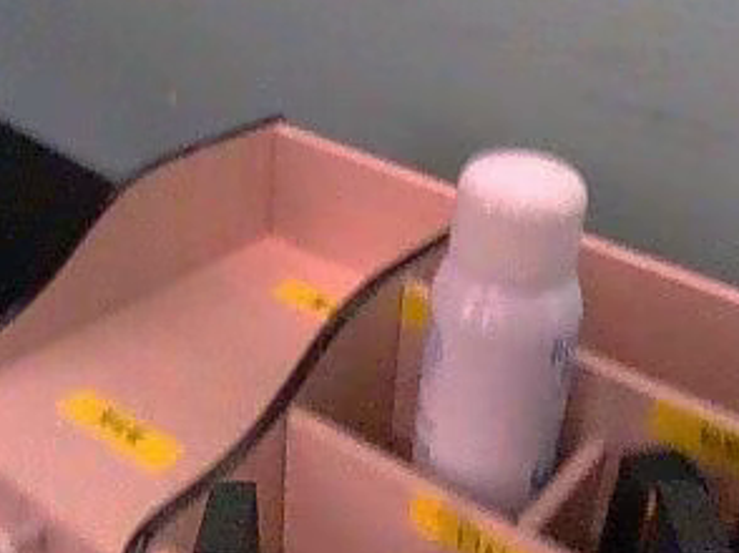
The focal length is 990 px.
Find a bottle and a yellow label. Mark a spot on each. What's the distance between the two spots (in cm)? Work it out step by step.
Bottle: pixel (503, 300), depth ≈ 26.7 cm
Yellow label: pixel (431, 514), depth ≈ 28.1 cm
Difference across the image ≈ 6.5 cm
Depth difference = 28.1 − 26.7 = 1.4 cm
Straight-line distance = √(difference across the image² + depth difference²) = √(6.5² + 1.4²) = 6.6 cm
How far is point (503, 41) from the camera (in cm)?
44.6
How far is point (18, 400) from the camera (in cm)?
33.5
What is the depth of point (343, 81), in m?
0.519
